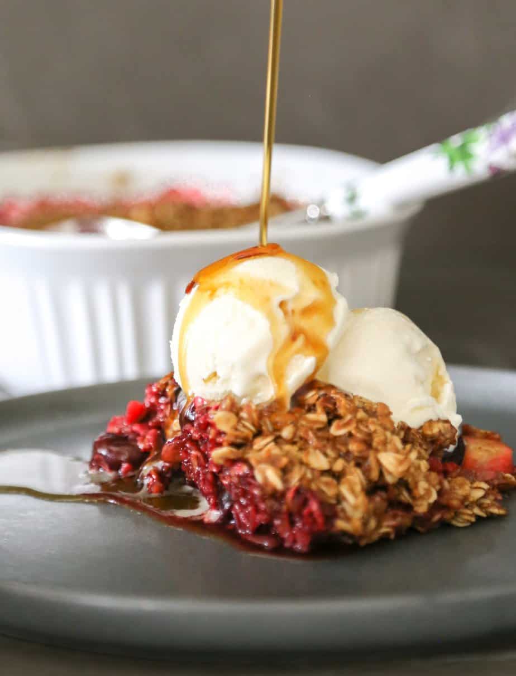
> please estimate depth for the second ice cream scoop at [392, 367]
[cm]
43.5 cm
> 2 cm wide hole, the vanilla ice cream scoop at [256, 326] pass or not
no
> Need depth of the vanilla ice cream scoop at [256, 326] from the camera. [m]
0.428 m
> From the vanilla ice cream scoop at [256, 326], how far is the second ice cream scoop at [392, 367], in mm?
44 mm
